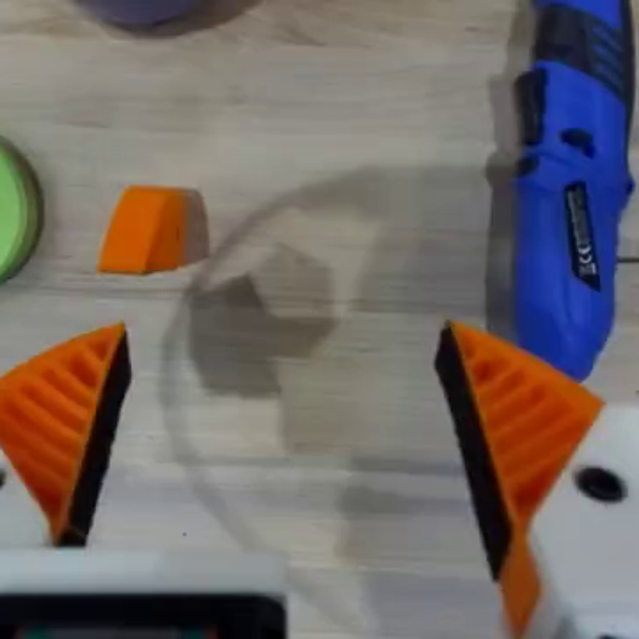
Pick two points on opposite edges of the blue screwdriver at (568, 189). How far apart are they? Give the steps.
Physical size ≈ 5.1 cm
Edges: (518, 189), (631, 190)
Apparent size = √((631 - 518)² + (190 - 189)²) = 113 px
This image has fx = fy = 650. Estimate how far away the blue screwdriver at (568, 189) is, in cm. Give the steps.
Depth = focal length × physical size / apparent size = 650 × 5.1 / 113 = 29.3 cm
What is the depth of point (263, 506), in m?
0.36
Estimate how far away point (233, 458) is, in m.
0.36
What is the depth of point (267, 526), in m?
0.36
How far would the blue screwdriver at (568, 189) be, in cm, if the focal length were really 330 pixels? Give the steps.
Depth = focal length × physical size / apparent size = 330 × 5.1 / 113 = 14.9 cm
